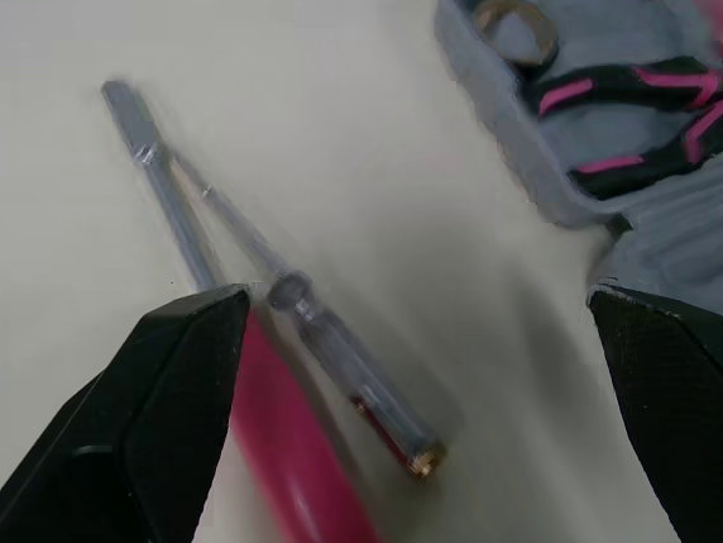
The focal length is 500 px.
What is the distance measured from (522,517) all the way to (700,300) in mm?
104

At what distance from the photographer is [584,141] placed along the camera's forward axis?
19.0cm

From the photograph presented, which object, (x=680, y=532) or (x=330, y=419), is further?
(x=330, y=419)

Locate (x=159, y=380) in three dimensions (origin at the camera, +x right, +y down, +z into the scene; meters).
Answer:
(-0.025, 0.014, 0.065)

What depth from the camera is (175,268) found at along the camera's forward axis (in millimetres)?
150

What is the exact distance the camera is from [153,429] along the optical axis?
63 mm

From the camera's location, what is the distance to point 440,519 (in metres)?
0.14

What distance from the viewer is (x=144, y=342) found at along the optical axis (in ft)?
0.23

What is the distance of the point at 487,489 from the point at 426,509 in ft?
0.06

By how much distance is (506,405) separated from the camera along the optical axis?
15.4cm

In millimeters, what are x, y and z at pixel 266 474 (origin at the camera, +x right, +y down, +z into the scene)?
(-22, 48, 119)

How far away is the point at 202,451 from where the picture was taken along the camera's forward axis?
77 millimetres

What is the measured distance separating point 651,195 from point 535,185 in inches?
1.71

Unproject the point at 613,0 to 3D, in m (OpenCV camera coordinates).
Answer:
(0.122, -0.130, 0.232)

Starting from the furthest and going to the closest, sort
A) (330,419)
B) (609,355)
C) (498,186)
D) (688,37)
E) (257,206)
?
(688,37) → (498,186) → (257,206) → (330,419) → (609,355)

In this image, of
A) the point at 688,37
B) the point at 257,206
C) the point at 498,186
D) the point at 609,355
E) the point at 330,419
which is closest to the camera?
the point at 609,355

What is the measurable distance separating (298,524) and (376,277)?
0.07 m

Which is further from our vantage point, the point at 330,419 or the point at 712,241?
the point at 712,241

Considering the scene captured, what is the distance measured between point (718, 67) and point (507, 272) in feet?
0.51

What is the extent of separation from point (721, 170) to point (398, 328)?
0.487 ft

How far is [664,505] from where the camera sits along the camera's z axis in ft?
0.25

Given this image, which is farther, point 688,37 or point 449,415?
point 688,37

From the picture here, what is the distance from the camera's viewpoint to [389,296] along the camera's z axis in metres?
0.16
